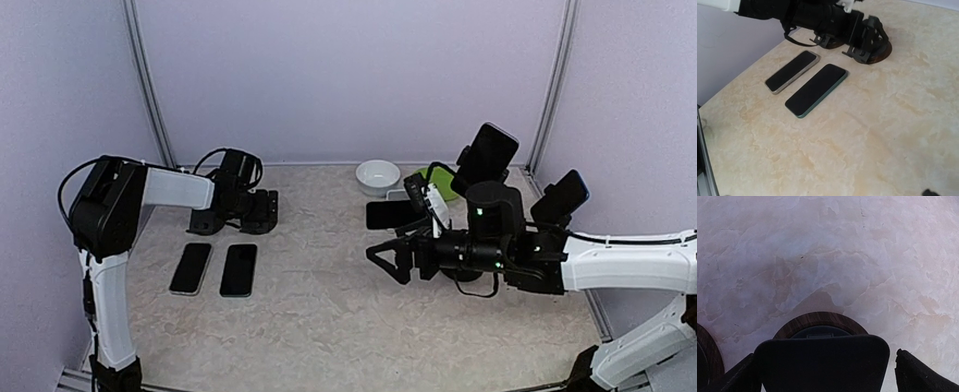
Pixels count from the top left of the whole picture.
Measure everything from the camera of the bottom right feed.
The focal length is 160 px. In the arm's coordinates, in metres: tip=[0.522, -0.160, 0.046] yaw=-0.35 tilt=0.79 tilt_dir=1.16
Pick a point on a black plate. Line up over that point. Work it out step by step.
Black plate: pixel (820, 363)
Spot straight below the gripper: (827, 362)
Offset right in the image: about -0.004 m
Offset up in the image: about 0.005 m
Image right, in the arm's axes = (cos(yaw), sin(yaw)) = (cos(-0.35), sin(-0.35)) = (0.939, -0.343)
Image up, in the arm's axes = (-sin(yaw), cos(yaw)) = (0.343, 0.939)
Move = offset right * image right + offset up * image up = -0.004 * (0.939, -0.343) + 0.005 * (0.343, 0.939) = (-0.002, 0.006) m
Target = tip + move = (0.522, -0.160) + (-0.002, 0.006) = (0.520, -0.154) m
Length of the move = sqrt((-0.002)^2 + 0.006^2) = 0.006 m
Already lined up (within 0.02 m)? 0.006 < 0.02, so yes
